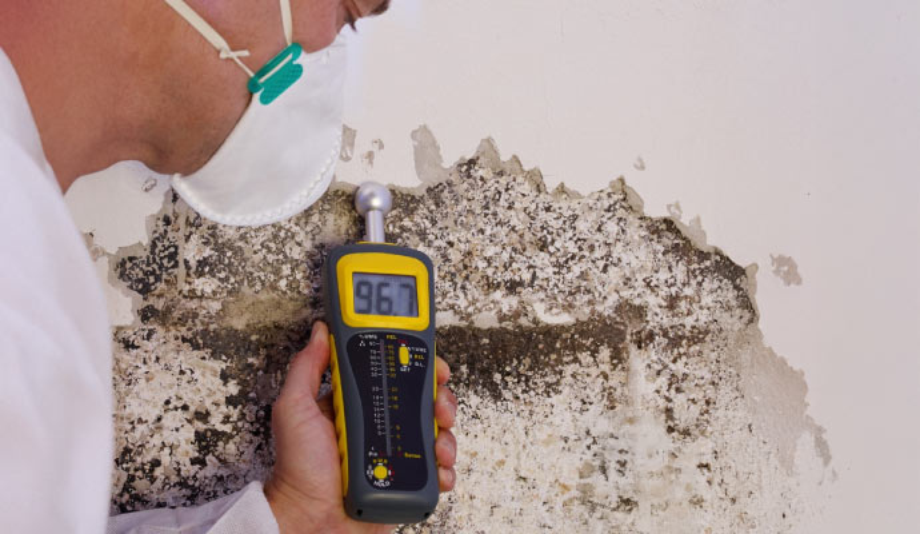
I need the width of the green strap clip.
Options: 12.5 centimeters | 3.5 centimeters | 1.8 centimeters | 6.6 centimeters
1.8 centimeters
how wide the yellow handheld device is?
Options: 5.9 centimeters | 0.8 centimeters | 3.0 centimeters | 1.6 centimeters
5.9 centimeters
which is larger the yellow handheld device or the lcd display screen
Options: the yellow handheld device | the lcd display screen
the yellow handheld device
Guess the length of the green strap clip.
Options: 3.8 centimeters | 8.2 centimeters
3.8 centimeters
